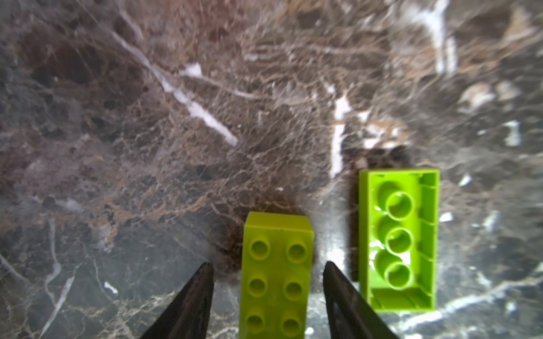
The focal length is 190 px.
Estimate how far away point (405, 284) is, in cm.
9.0
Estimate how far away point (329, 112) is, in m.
0.099
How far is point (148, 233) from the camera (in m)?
0.108
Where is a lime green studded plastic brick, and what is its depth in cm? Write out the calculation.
Pixel: (278, 236)
Edges: (242, 275), (309, 279)
Apparent size = √((309 − 242)² + (279 − 275)²) = 67 px
True size ≈ 2.8 cm
Depth = focal length × true size ÷ apparent size = 190 × 2.8 ÷ 67 = 7.9 cm
